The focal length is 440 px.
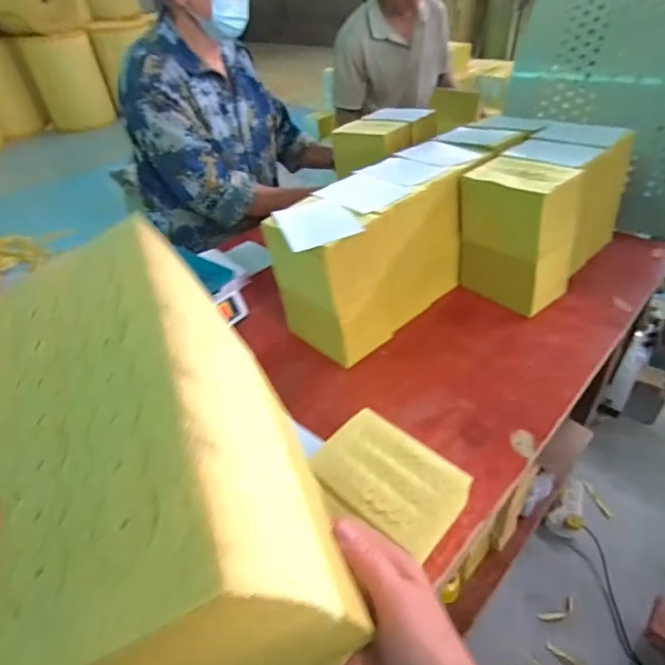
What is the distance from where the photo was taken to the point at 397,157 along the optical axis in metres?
0.873

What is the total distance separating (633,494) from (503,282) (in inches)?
46.14

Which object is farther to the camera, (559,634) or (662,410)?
(662,410)

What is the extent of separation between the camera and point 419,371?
744 millimetres

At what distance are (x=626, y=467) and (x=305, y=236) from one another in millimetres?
1508

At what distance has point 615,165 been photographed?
2.638 feet

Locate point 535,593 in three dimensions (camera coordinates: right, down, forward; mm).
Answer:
(564, 724, 1214)

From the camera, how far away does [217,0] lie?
95.4cm

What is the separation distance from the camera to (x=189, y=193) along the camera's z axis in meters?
1.045

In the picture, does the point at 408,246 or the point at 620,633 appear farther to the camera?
the point at 620,633

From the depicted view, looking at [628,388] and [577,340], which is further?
[628,388]

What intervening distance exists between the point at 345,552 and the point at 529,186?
2.083 feet

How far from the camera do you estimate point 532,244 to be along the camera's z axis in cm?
72.1

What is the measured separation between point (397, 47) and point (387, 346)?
43.51 inches

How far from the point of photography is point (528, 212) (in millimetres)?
699

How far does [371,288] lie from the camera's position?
0.710 meters

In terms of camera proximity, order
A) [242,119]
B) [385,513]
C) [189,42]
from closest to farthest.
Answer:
[385,513] < [189,42] < [242,119]

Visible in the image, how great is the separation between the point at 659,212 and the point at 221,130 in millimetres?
1033

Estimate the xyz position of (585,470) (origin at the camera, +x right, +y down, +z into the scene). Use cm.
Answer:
(93.6, 51.2, 161.9)

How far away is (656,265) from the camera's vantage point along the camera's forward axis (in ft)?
2.865

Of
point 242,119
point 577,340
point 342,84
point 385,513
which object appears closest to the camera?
point 385,513

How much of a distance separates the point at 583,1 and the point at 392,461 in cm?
106.9

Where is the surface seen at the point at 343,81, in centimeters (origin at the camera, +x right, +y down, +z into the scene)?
(3.6, -83.0, 144.3)
